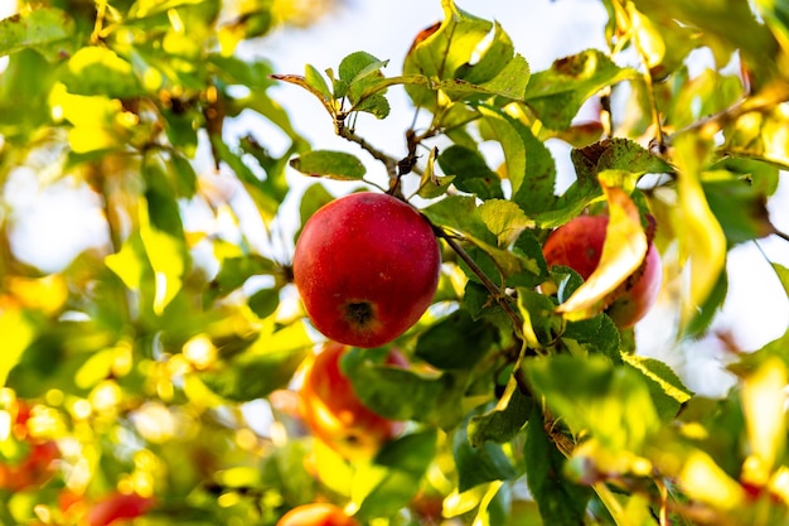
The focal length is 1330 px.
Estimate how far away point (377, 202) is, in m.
0.701
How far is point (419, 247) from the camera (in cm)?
68.9
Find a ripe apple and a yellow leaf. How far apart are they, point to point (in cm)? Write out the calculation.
Ripe apple: pixel (366, 269), depth ≈ 68.0 cm
Yellow leaf: pixel (695, 225), depth ≈ 50.0 cm
Difference in the image plane ≈ 12.8 cm
Depth difference = 68.0 − 50.0 = 18.0 cm
Distance = √(difference in the image plane² + depth difference²) = √(12.8² + 18.0²) = 22.1 cm
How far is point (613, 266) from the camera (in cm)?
56.3
